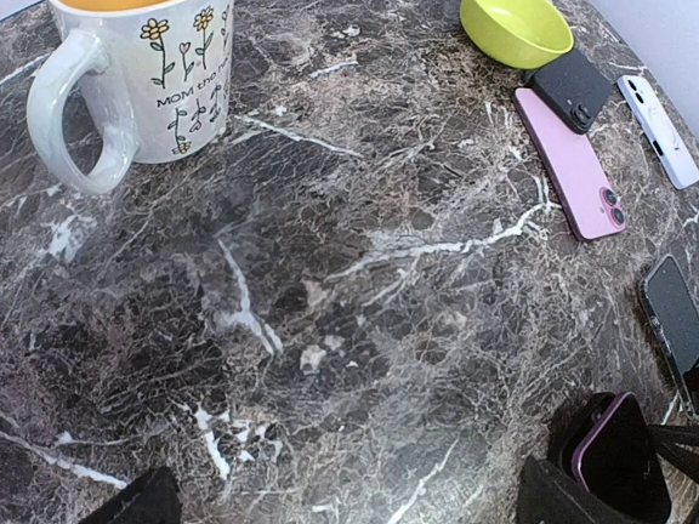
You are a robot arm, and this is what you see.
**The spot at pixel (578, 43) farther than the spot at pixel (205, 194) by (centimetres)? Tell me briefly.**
17.6 centimetres farther.

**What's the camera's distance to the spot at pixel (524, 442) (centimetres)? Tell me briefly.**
The depth is 23.3 centimetres.

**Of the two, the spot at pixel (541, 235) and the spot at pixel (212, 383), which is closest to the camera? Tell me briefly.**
The closer one is the spot at pixel (212, 383).

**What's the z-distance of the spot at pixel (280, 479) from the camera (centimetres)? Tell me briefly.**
It's about 19.4 centimetres away.

